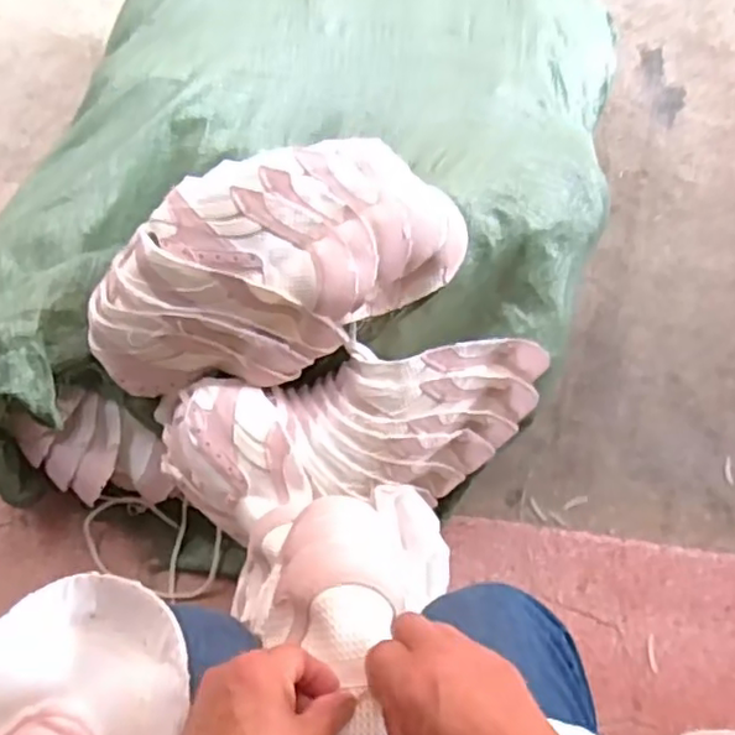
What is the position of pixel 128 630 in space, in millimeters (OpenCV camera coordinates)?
(-135, 148, 429)

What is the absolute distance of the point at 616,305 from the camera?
1133 millimetres

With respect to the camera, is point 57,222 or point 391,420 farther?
point 57,222

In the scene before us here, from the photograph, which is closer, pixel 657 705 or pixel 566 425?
pixel 657 705

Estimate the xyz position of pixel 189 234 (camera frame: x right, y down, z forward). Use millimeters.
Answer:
(-168, -126, 720)

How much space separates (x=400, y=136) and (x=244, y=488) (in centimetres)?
43.9

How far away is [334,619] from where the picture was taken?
1.431ft

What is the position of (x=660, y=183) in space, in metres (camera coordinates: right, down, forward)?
(0.491, -0.309, 1.282)

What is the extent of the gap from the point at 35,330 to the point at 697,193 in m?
1.051

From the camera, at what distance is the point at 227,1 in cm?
96.9

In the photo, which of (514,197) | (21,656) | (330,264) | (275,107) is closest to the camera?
(21,656)

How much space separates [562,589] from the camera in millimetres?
911

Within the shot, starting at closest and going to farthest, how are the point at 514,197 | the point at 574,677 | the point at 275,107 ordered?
1. the point at 574,677
2. the point at 514,197
3. the point at 275,107

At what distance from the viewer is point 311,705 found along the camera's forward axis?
0.392m

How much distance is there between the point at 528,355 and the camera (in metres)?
0.783

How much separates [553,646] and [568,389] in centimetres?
62.0

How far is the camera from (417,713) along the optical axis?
0.349m

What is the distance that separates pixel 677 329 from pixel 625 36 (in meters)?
0.704

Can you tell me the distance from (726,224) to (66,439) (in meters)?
1.051

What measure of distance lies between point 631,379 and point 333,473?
1.673ft

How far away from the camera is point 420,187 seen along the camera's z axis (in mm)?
794

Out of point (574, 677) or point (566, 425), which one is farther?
point (566, 425)

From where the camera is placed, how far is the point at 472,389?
766 mm
